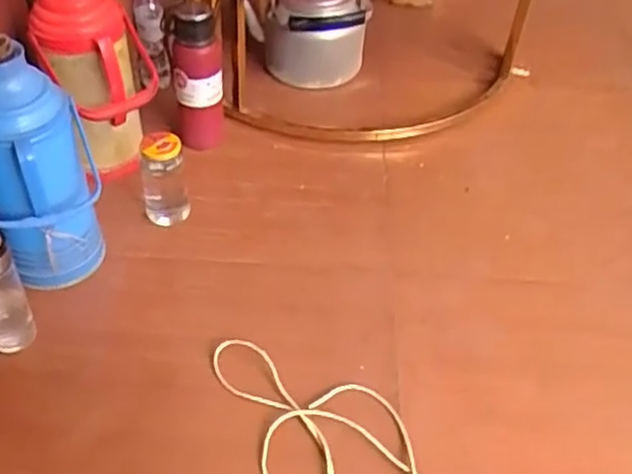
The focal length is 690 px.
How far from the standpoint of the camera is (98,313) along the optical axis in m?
1.04

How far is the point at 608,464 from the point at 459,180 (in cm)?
55.0

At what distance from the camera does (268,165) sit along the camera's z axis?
1.27 m

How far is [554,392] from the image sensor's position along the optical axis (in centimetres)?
96.1

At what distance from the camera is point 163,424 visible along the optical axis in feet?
2.86

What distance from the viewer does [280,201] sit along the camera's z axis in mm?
1218

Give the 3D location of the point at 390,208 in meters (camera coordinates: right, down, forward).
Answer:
(0.125, -0.048, 1.202)

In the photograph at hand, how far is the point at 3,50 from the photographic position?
820mm

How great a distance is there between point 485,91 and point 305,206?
21.69 inches

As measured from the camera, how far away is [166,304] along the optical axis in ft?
3.41

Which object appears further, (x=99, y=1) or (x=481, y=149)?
(x=481, y=149)

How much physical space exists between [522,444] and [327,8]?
88.1cm

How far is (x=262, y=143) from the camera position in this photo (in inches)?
52.02

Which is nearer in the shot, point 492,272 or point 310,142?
point 492,272

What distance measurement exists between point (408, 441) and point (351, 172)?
573mm

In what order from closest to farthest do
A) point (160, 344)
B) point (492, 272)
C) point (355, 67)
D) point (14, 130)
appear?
point (14, 130), point (160, 344), point (492, 272), point (355, 67)

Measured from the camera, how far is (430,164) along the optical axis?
4.325ft

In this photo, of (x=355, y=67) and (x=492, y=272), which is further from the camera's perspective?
(x=355, y=67)

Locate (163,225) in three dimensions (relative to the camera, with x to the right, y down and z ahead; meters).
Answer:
(-0.257, -0.020, 1.149)

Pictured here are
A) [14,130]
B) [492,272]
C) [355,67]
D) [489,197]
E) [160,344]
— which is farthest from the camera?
[355,67]

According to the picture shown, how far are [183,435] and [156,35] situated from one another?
0.80 metres

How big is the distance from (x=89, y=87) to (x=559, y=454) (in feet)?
2.77

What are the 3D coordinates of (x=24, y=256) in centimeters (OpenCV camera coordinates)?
(-42.3, 2.8, 97.5)
